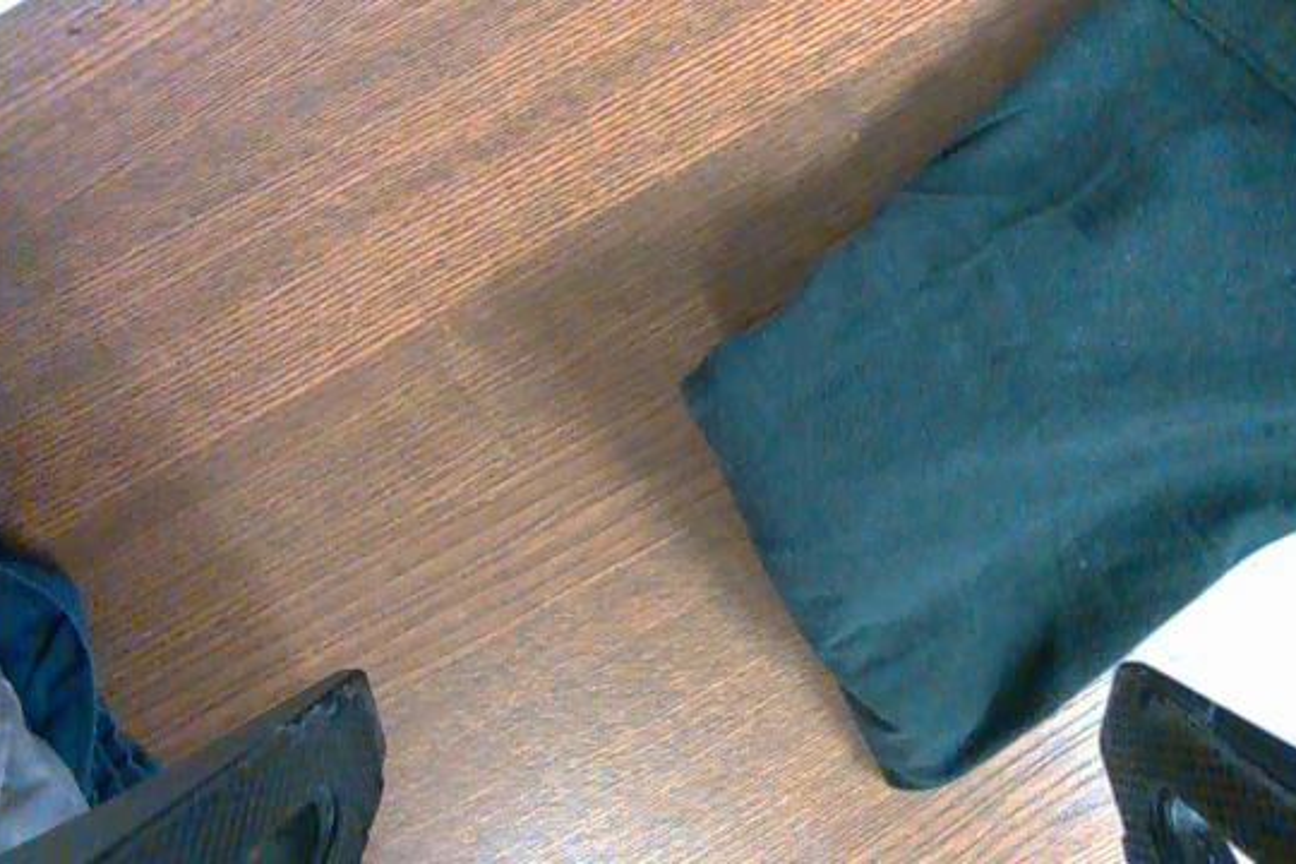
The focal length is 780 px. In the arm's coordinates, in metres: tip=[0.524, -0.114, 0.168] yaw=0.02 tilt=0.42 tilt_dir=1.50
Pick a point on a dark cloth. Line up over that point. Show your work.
Dark cloth: pixel (30, 598)
Spot straight below the gripper: (725, 510)
Offset right in the picture: about -0.218 m
Offset up in the picture: about -0.026 m
Picture right, in the arm's axes = (cos(yaw), sin(yaw)) = (cos(0.02), sin(0.02)) = (1.000, 0.020)
Picture up, in the arm's axes = (-sin(yaw), cos(yaw)) = (-0.020, 1.000)
Move = offset right * picture right + offset up * picture up = -0.218 * (1.000, 0.020) + (-0.026) * (-0.020, 1.000) = (-0.217, -0.030) m
Goal = tip + move = (0.524, -0.114) + (-0.217, -0.030) = (0.307, -0.144) m
Distance to move = sqrt((-0.217)^2 + (-0.030)^2) = 0.219 m
Lined up before moving (within 0.02 m)? 0.219 >= 0.02, so no
